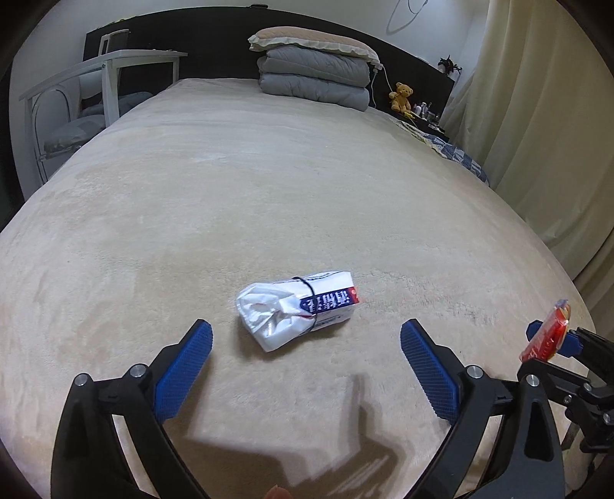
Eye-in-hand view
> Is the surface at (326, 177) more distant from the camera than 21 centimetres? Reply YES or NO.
YES.
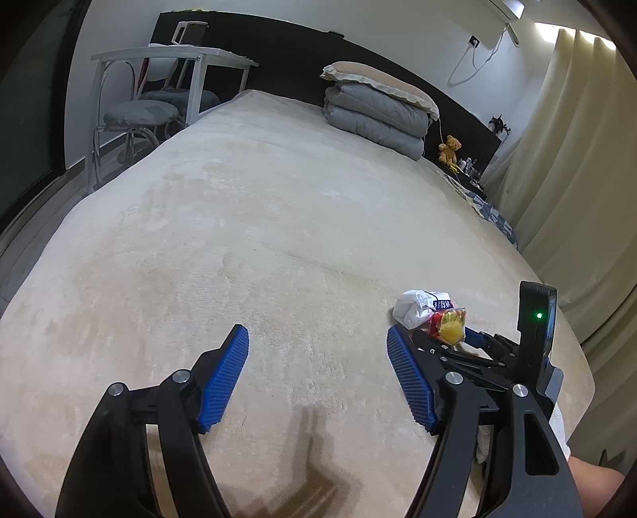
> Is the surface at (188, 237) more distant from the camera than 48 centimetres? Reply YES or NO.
NO.
